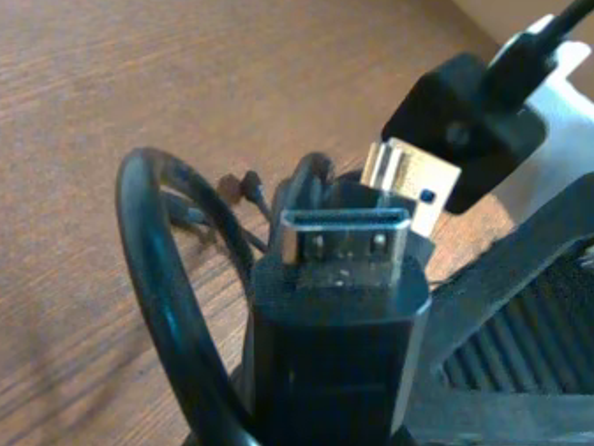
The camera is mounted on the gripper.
Not the pixel distance, the real one: how far is the surface at (339, 131) from the surface at (429, 60), in millimeters? Roughly is fine.
=> 239mm
Out of the surface at (362, 161) and the surface at (429, 60), which is closer in?
=> The surface at (362, 161)
What's the extra depth of the surface at (14, 6) beyond the surface at (526, 348), in millimeters? Roughly is fine.
=> 273mm
Along the camera's depth axis, how much farther is the surface at (141, 92) than the surface at (152, 265), in millimeters? Roughly is fine.
=> 333mm
For the log: distance between the surface at (14, 6) and the surface at (362, 161), in millimeters? Roughly is fine.
=> 288mm
Estimate the distance that separates the surface at (526, 348) and the surface at (141, 92). (Unit: millimeters) Roughly is fine.
=> 349mm
How much distance separates the camera from the surface at (339, 131), in millimeters? Roughly is fine.
=> 502mm
